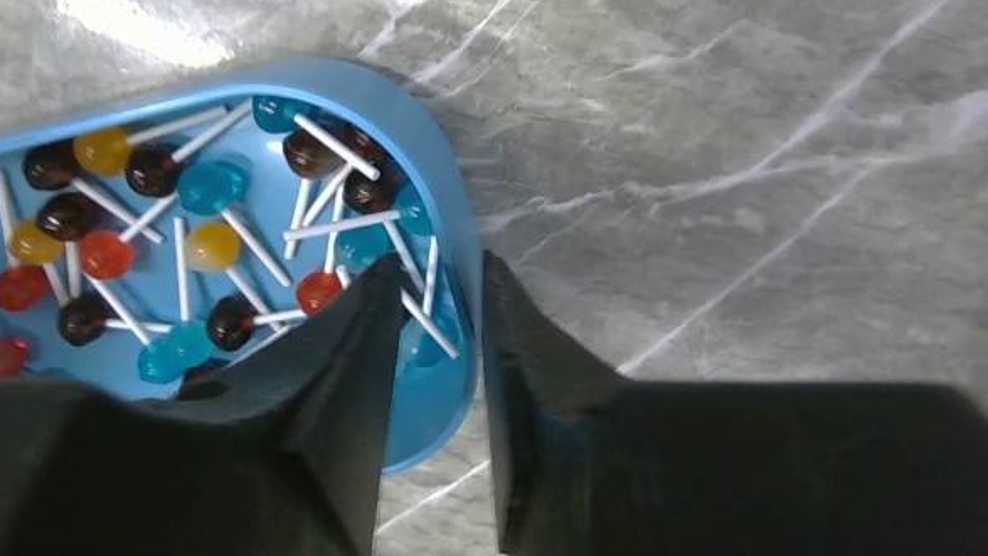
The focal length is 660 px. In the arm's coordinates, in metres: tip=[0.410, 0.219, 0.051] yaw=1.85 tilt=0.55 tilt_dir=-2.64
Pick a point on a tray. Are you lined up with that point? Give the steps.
Tray: at (453, 184)
Spot straight below the gripper: (448, 245)
Offset right in the picture ≈ 0.000 m
Offset up in the picture ≈ 0.011 m
Picture right, in the arm's axes = (cos(yaw), sin(yaw)) = (cos(1.85), sin(1.85)) = (-0.276, 0.961)
Picture up, in the arm's axes = (-sin(yaw), cos(yaw)) = (-0.961, -0.276)
Move = offset right * picture right + offset up * picture up = 0.000 * (-0.276, 0.961) + 0.011 * (-0.961, -0.276) = (-0.011, -0.003) m
Target = tip + move = (0.410, 0.219) + (-0.011, -0.003) = (0.399, 0.216) m
Distance to move = sqrt((-0.011)^2 + (-0.003)^2) = 0.011 m
Lined up (within 0.02 m)? 0.011 < 0.02, so yes
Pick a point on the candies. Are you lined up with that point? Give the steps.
Candies: at (214, 192)
Spot straight below the gripper: (448, 245)
Offset right in the picture ≈ -0.063 m
Offset up in the picture ≈ 0.008 m
Picture right, in the arm's axes = (cos(yaw), sin(yaw)) = (cos(1.85), sin(1.85)) = (-0.276, 0.961)
Picture up, in the arm's axes = (-sin(yaw), cos(yaw)) = (-0.961, -0.276)
Move = offset right * picture right + offset up * picture up = -0.063 * (-0.276, 0.961) + 0.008 * (-0.961, -0.276) = (0.010, -0.063) m
Target = tip + move = (0.410, 0.219) + (0.010, -0.063) = (0.420, 0.156) m
Distance to move = sqrt(0.010^2 + (-0.063)^2) = 0.064 m
Lined up (within 0.02 m)? 0.064 >= 0.02, so no
